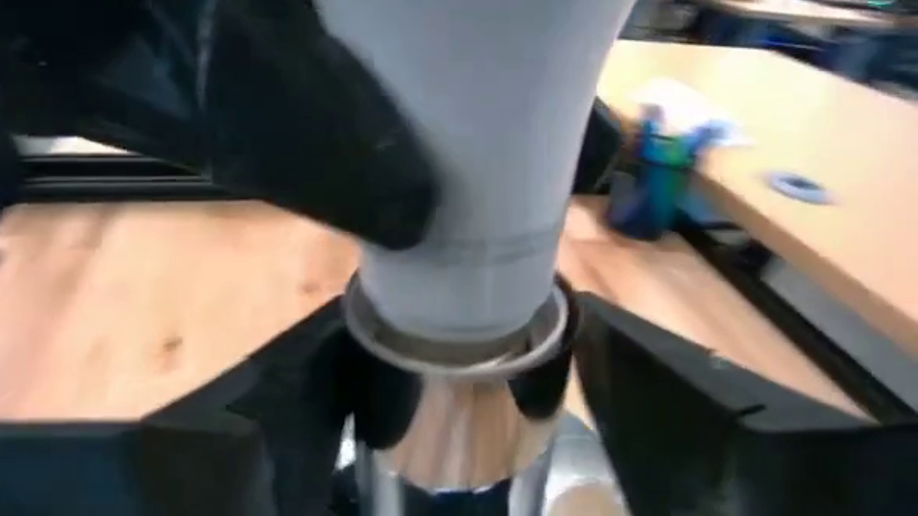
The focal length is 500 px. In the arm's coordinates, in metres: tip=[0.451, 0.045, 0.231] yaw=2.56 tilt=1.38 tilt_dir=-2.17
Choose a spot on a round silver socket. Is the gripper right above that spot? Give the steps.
Round silver socket: at (455, 408)
Going straight down, the gripper lands: below the image
Gap right in the image ≈ -0.005 m
Gap up in the image ≈ -0.029 m, after correcting for the viewing angle (in raw pixels, the point is above the landing spot)
Image right, in the arm's axes = (cos(yaw), sin(yaw)) = (cos(2.56), sin(2.56)) = (-0.836, 0.549)
Image up, in the arm's axes = (-sin(yaw), cos(yaw)) = (-0.549, -0.836)
Move = gap right * image right + gap up * image up = -0.005 * (-0.836, 0.549) + (-0.029) * (-0.549, -0.836) = (0.020, 0.021) m
Goal = tip + move = (0.451, 0.045) + (0.020, 0.021) = (0.471, 0.066) m
Length of the move = sqrt(0.020^2 + 0.021^2) = 0.029 m
Lined up (within 0.02 m)? 0.029 >= 0.02, so no
